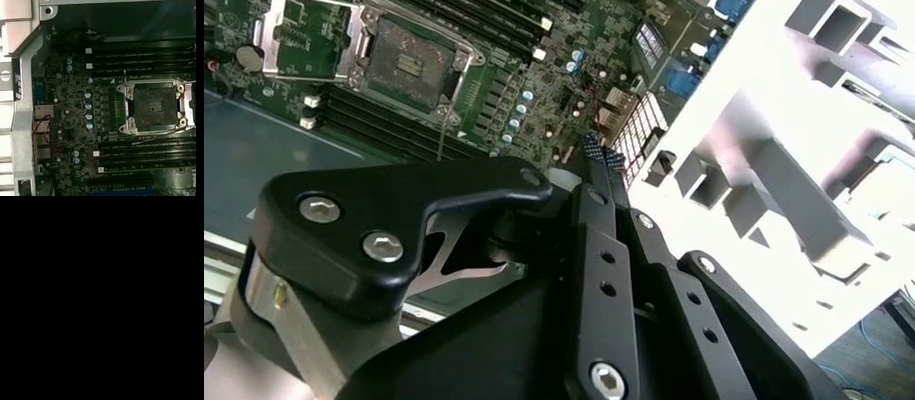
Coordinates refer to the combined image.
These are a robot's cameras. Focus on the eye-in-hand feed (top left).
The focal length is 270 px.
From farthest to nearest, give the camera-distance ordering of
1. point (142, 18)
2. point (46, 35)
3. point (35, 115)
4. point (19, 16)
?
point (35, 115) → point (142, 18) → point (46, 35) → point (19, 16)

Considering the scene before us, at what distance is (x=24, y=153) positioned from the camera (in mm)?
204

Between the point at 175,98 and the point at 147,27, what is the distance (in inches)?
4.27

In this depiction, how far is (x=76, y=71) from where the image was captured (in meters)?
0.365

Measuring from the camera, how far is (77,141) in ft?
1.175

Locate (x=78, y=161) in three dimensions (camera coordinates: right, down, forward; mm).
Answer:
(-26, 84, 348)

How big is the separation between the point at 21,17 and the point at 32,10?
0.011 meters

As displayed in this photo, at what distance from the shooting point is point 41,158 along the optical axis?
1.106 ft

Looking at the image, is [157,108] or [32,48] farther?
[157,108]

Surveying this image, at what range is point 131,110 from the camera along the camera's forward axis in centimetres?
36.8

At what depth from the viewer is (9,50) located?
0.705 feet

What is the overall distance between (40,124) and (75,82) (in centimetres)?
7.7

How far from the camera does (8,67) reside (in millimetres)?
225

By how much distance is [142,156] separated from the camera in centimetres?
36.5

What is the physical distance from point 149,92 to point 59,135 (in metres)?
0.135

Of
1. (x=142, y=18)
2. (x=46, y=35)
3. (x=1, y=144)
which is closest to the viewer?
(x=46, y=35)

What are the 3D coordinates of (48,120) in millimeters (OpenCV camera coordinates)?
(-62, 29, 329)

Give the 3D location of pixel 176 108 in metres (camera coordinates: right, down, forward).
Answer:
(0.106, 0.014, 0.373)

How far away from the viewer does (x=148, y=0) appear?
8.96 inches

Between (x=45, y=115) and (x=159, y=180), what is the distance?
0.584 feet

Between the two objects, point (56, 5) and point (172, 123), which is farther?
point (172, 123)

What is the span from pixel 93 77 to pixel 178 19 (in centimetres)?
12.6

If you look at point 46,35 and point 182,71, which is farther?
point 182,71
